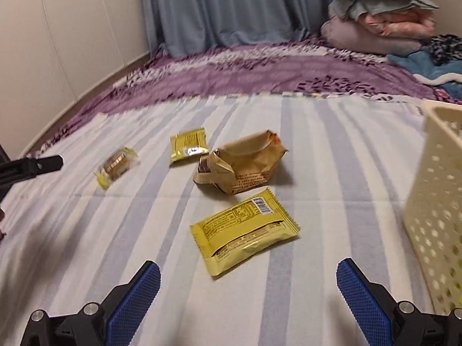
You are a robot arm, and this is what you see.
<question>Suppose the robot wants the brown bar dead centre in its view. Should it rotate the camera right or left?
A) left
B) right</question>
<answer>A</answer>
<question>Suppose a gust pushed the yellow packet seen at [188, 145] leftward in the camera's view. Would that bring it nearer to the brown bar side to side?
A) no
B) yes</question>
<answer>B</answer>
